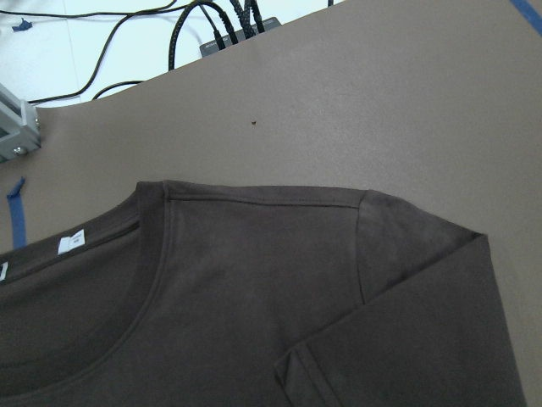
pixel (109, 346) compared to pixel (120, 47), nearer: pixel (109, 346)
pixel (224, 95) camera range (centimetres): 30
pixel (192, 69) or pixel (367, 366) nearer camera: pixel (367, 366)
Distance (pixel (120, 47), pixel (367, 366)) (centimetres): 46
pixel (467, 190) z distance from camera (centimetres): 24
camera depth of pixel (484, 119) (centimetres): 26
